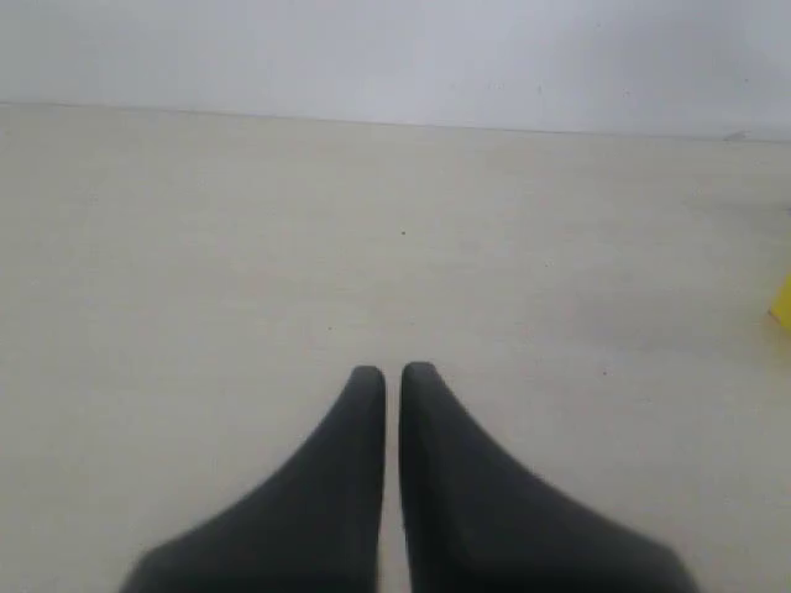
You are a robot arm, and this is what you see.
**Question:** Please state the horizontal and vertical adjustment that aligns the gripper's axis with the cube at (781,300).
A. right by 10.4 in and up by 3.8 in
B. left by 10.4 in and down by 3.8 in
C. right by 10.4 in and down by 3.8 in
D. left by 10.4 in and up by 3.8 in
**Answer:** C

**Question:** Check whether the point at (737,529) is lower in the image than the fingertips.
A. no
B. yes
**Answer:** B

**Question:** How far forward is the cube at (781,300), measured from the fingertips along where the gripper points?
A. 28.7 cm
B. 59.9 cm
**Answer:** A

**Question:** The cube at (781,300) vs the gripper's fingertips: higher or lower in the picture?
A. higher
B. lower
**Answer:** A

